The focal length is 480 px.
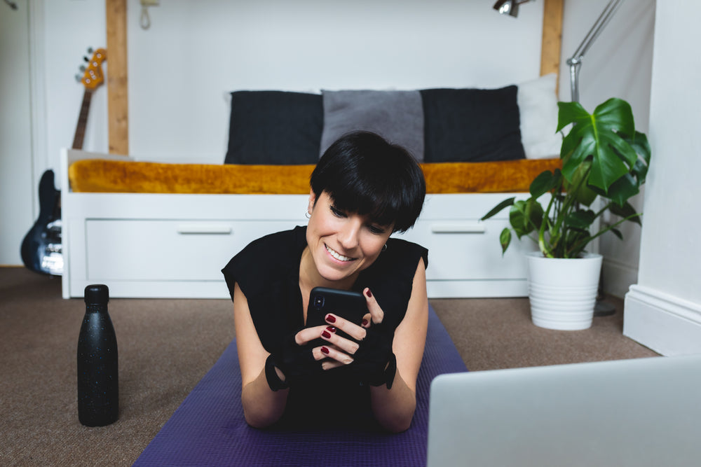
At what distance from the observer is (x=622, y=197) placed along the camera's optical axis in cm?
148

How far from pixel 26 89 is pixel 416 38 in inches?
90.4

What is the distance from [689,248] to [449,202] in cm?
90

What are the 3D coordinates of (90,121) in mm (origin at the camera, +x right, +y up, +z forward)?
(-1530, 659, 2826)

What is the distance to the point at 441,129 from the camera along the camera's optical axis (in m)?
2.52

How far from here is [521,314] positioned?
6.12 ft

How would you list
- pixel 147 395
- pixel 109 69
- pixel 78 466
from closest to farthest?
pixel 78 466 < pixel 147 395 < pixel 109 69

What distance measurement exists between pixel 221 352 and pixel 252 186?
0.82 meters

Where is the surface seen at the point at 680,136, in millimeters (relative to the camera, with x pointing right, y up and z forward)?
(954, 282, 1391)

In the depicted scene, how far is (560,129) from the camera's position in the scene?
1471 mm

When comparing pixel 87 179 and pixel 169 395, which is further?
pixel 87 179

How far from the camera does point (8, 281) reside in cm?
240

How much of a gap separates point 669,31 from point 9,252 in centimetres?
340

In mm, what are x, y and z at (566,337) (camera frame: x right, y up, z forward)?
(721, -346, 1604)

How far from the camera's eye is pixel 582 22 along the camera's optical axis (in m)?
2.51

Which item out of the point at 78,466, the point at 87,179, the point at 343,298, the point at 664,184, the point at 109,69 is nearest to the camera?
the point at 343,298

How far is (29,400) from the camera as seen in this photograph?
1119 millimetres

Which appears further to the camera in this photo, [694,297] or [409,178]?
[694,297]

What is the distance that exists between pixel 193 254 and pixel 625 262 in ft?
6.24

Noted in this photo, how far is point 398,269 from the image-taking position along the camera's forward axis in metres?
0.94

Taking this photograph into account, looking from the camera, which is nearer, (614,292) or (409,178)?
(409,178)

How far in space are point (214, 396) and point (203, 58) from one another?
7.48ft

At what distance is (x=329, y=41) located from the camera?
2777mm
